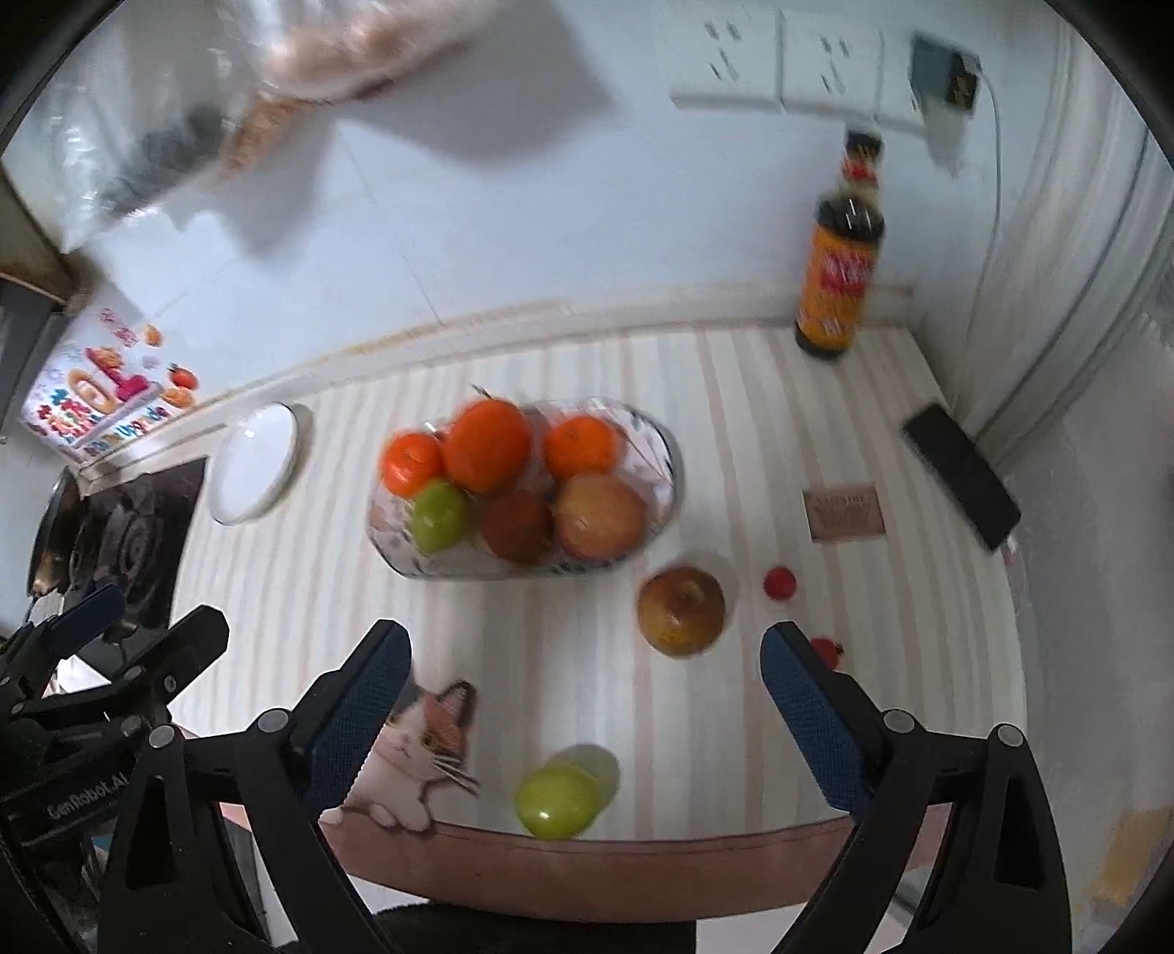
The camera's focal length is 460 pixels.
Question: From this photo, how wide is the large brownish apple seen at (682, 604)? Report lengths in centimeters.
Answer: roughly 5.9 cm

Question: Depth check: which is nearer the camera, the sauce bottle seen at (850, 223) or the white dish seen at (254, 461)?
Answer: the sauce bottle

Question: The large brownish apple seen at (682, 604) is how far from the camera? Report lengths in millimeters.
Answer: roughly 285 mm

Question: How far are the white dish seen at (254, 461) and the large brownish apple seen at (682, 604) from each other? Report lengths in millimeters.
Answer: roughly 554 mm

